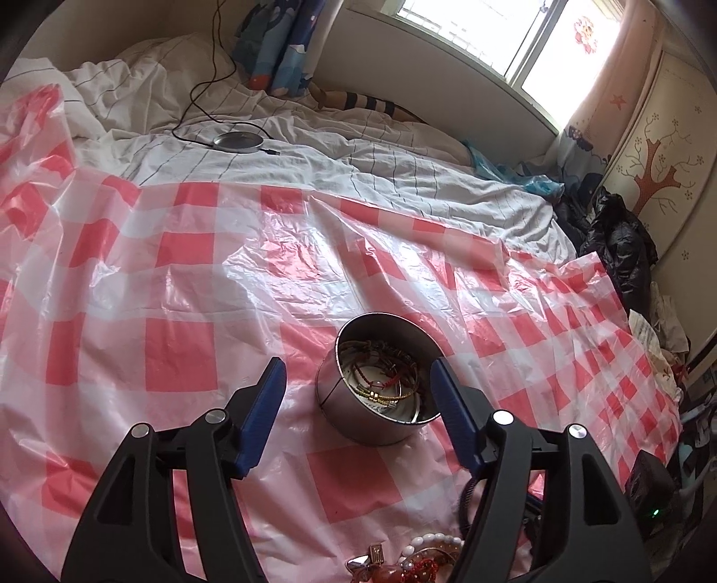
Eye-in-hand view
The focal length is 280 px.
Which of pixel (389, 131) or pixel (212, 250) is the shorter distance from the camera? Pixel (212, 250)
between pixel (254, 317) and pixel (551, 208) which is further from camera Pixel (551, 208)
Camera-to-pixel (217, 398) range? ~16.5 centimeters
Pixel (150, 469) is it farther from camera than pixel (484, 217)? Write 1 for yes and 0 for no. 0
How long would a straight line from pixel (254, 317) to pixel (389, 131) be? ~73.2 centimeters
